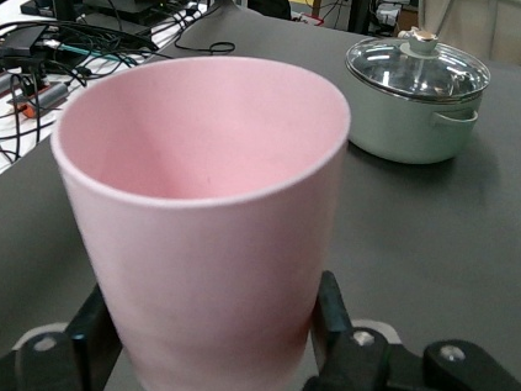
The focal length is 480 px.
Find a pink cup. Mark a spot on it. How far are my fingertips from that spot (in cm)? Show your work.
Where the fingertips would meet: pixel (218, 315), depth: about 16.4 cm
Pink cup: pixel (200, 163), depth: about 15.5 cm
Forward = object depth - fingertip depth = 15.5 - 16.4 = -0.9 cm
Right of the fingertips: about -0.5 cm
Down from the fingertips: about -5.3 cm
Total distance = sqrt(forward^2 + right^2 + down^2) = sqrt((-0.9)^2 + (-0.5)^2 + (-5.3)^2) = 5.4 cm
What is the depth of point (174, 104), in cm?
14.8
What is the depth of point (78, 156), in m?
0.120
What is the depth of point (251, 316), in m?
0.105
